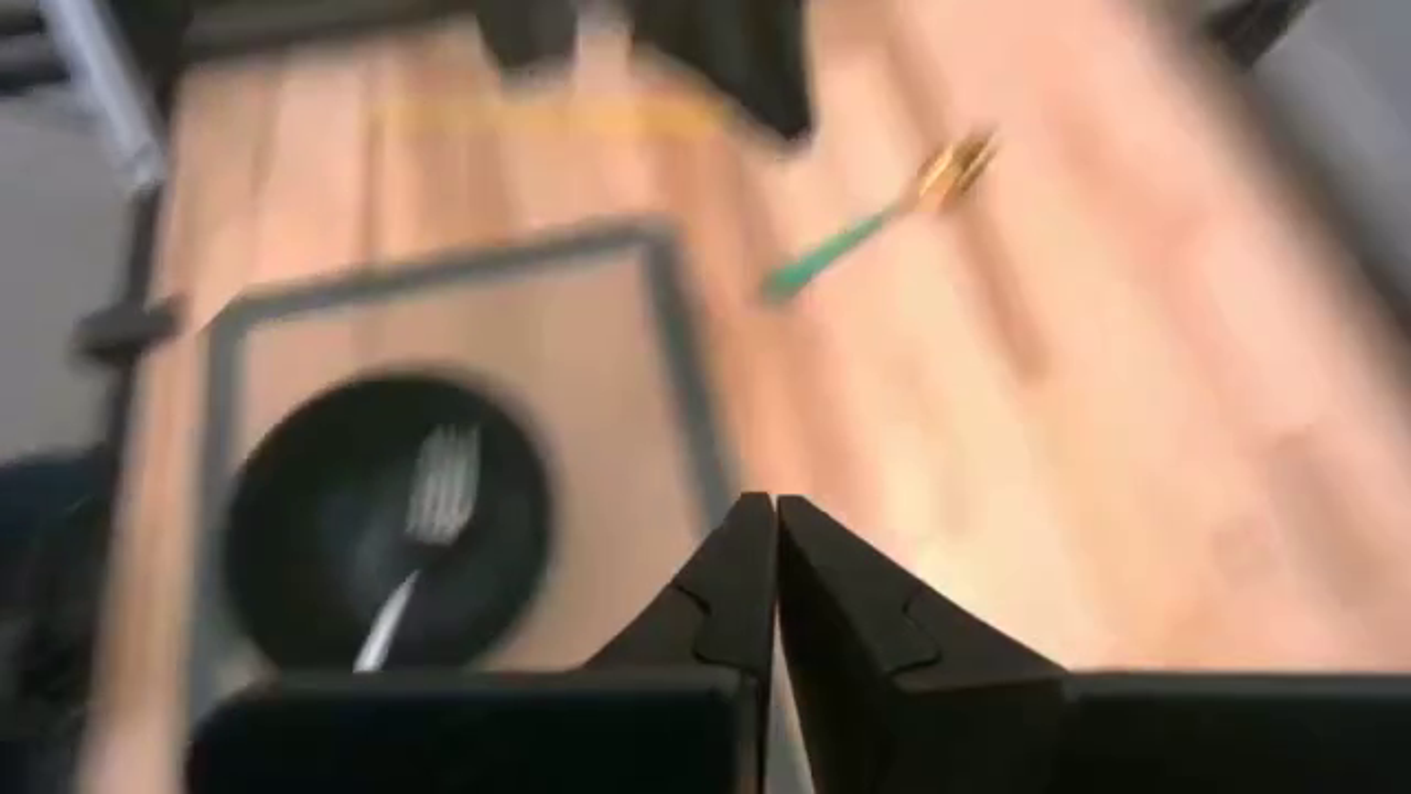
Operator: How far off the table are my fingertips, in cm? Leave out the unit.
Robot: 26.1
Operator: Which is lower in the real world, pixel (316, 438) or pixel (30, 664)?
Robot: pixel (30, 664)
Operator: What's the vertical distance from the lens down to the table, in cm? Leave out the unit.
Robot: 36.9
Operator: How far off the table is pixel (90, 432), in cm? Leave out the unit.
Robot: 0.0
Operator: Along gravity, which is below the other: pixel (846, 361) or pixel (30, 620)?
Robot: pixel (846, 361)
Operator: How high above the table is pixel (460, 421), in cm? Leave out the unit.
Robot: 4.8
